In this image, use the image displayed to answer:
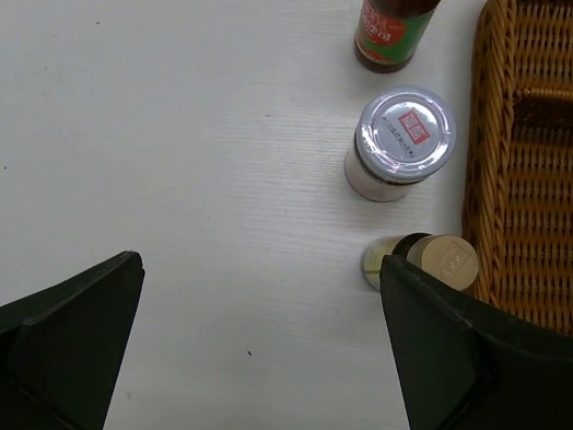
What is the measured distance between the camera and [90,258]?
36.6 centimetres

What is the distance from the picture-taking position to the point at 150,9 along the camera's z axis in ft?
1.287

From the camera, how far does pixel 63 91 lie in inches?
15.20

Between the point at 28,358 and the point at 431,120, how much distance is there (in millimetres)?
252

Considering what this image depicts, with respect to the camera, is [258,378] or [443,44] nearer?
[258,378]

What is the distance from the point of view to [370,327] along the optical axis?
349 mm

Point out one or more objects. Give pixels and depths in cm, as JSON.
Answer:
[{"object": "tall red-green bottle", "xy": [401, 9], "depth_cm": 28.6}, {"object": "white-red-lidded jar", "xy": [402, 144], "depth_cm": 27.0}, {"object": "small brown yellow-capped bottle", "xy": [443, 262], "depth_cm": 20.4}, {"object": "table", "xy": [152, 113], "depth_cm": 38.0}]

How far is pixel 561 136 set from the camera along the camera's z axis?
356 mm

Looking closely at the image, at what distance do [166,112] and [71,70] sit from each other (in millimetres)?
101

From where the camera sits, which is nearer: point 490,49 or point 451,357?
point 451,357

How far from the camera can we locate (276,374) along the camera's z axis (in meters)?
0.347

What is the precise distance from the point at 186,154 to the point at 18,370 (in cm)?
30.8

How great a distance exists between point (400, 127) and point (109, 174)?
251 millimetres

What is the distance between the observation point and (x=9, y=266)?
368 millimetres

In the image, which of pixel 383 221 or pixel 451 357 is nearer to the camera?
pixel 451 357

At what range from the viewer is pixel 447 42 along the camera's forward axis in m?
0.377

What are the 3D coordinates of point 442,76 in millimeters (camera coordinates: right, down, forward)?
(134, -120, 373)

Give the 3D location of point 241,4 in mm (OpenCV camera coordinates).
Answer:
(-42, -191, 389)
